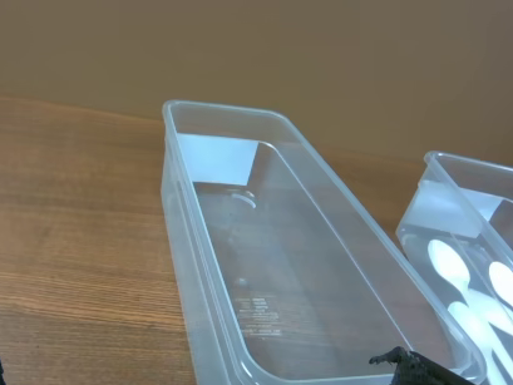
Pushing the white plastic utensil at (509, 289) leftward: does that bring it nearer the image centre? yes
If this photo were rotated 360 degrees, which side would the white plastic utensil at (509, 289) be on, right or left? right
